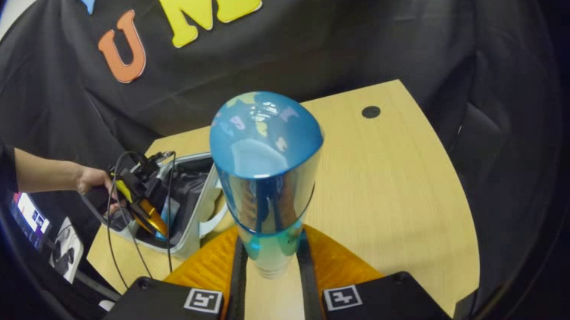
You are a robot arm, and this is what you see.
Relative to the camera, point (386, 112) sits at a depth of 61.2 cm.
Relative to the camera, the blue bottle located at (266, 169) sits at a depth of 6.6 cm.
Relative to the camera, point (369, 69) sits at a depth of 66.8 cm.
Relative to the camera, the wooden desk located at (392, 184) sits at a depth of 45.6 cm.
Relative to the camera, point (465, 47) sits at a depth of 56.1 cm.
